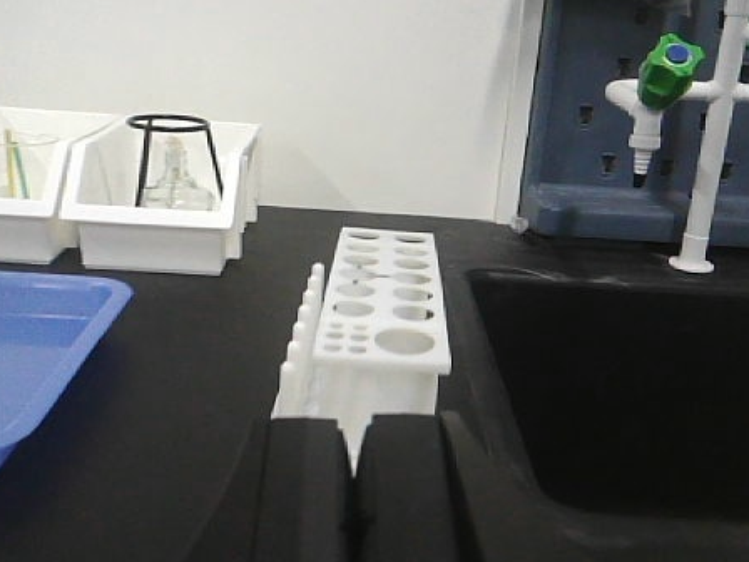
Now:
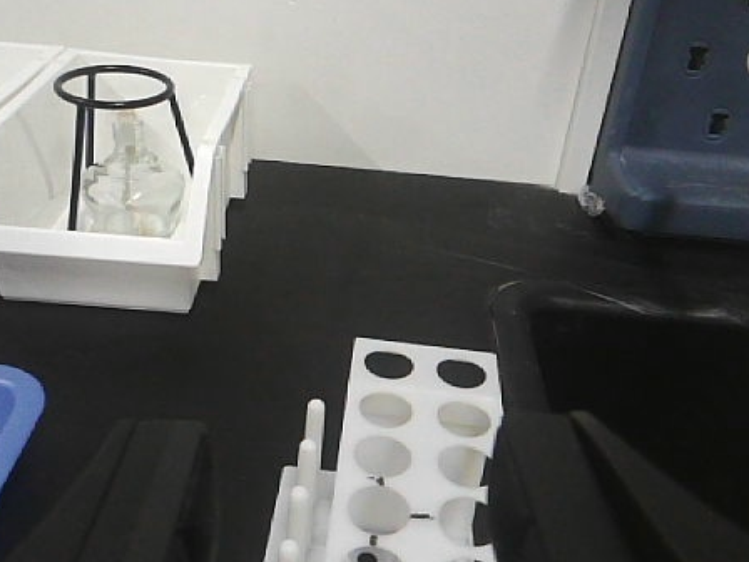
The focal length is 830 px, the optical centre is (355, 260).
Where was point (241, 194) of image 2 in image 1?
[253, 219]
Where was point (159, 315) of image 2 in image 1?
[199, 276]
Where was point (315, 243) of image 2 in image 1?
[310, 245]
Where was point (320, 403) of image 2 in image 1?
[320, 265]
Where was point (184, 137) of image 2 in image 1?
[215, 159]
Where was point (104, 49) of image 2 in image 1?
hidden
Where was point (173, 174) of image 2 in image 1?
[205, 192]
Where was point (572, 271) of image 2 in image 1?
[503, 260]
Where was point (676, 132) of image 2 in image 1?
[578, 171]
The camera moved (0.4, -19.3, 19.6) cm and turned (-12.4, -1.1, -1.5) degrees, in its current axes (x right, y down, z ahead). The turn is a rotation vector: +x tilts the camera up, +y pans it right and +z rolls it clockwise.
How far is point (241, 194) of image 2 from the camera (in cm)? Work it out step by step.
Same point in image 1: (253, 219)
Lens distortion: small
Corrected for the turn = (253, 219) rotated by (12.4, 1.1, 1.5) degrees = (269, 32)
Disparity in y = 32 - 194 = -162 px
Pixels from centre = 32 - 260 = -228 px
Depth = (focal length × move down - pixels from centre × move ahead) / disparity = (830 × (-19.3) - (-228) × 19.6) / (-162) = (-16019 - (-4468.8)) / (-162) = -11550.2 / (-162) = 71.3 cm
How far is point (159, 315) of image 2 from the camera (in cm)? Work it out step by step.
Same point in image 1: (199, 276)
Lens distortion: small
Corrected for the turn = (199, 276) rotated by (12.4, 1.1, 1.5) degrees = (215, 90)
Disparity in y = 90 - 315 = -225 px
Pixels from centre = 90 - 260 = -170 px
Depth = (focal length × move down - pixels from centre × move ahead) / disparity = (830 × (-19.3) - (-170) × 19.6) / (-225) = (-16019 - (-3332)) / (-225) = -12687 / (-225) = 56.4 cm
